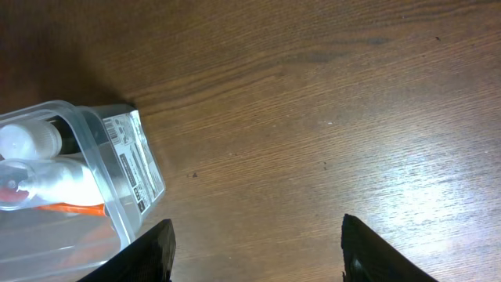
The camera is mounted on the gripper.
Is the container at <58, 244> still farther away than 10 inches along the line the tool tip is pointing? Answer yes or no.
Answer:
no
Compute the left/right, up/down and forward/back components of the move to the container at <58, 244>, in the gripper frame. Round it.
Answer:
left by 10 inches, down by 7 inches, forward by 7 inches
